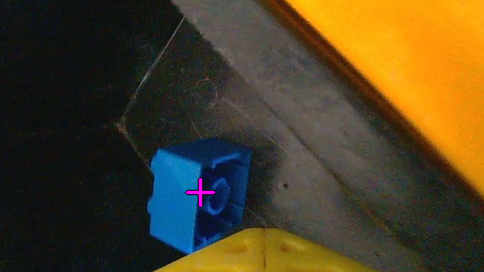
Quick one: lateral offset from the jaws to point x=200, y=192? Around 0.8in to the left.
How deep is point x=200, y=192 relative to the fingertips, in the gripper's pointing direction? 1.0in from the fingertips.
